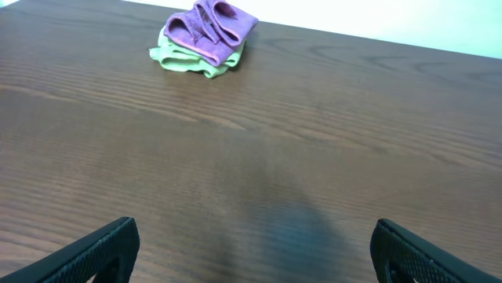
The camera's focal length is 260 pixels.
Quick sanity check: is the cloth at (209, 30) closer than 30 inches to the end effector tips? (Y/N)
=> Y
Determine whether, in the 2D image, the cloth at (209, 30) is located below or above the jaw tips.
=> above
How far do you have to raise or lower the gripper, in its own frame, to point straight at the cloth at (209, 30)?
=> up 2.2 inches
